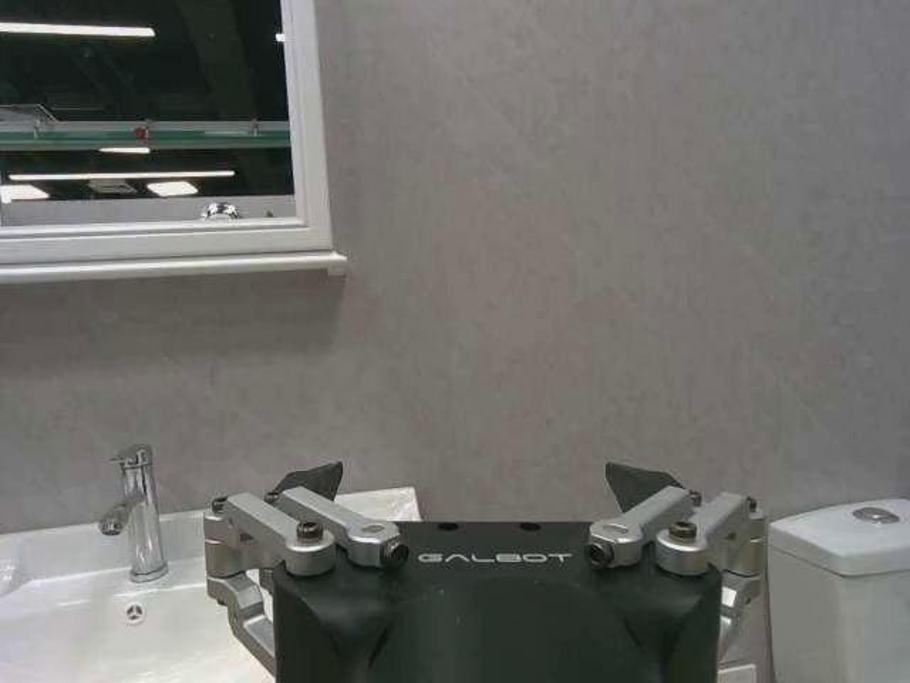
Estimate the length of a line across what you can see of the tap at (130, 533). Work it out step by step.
Actual size ≈ 19.0 cm
Edges: (120, 455), (137, 582)
Apparent size = √((137 - 120)² + (582 - 455)²) = 128 px
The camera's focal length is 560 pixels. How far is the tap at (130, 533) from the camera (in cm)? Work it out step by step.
Distance from the camera = focal length × actual size / apparent size = 560 × 19.0 / 128 = 83.1 cm
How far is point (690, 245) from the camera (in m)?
1.05
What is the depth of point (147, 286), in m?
0.87
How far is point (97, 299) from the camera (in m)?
0.86
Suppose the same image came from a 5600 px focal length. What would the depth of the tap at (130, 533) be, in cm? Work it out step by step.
Distance from the camera = focal length × actual size / apparent size = 5600 × 19.0 / 128 = 831.2 cm
